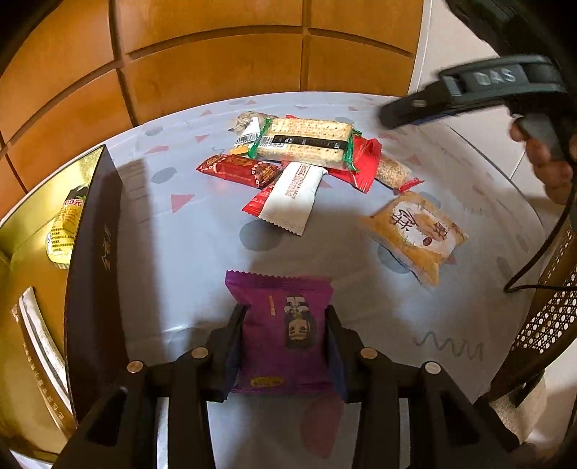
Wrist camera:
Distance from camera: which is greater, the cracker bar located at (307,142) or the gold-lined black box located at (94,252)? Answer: cracker bar
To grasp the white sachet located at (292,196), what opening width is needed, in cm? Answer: 3.4
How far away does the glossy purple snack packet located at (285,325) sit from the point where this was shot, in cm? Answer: 9.6
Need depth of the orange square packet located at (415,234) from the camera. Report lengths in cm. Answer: 13.2
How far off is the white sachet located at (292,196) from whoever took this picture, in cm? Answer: 16.9
